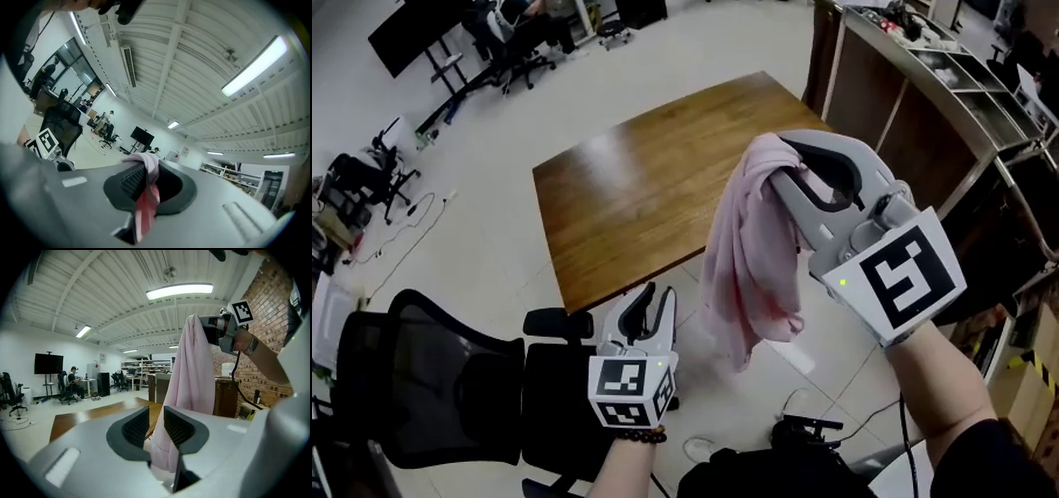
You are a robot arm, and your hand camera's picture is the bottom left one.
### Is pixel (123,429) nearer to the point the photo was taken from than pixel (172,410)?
yes

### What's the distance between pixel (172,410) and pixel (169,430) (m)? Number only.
0.035

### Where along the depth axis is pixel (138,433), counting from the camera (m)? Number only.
0.074

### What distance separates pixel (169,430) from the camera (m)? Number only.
0.091

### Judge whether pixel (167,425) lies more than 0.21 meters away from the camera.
no

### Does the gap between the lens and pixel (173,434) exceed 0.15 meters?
no

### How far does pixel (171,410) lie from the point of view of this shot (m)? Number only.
0.090

